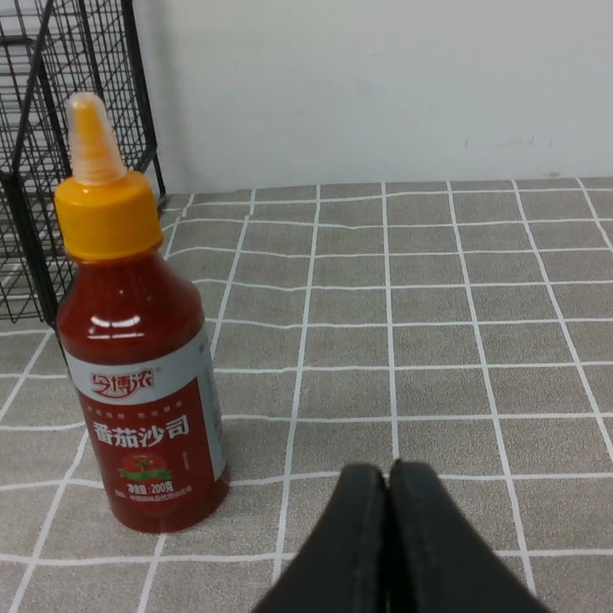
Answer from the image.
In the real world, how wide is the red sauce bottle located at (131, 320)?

about 5.1 cm

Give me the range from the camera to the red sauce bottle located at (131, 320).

about 27.3 cm

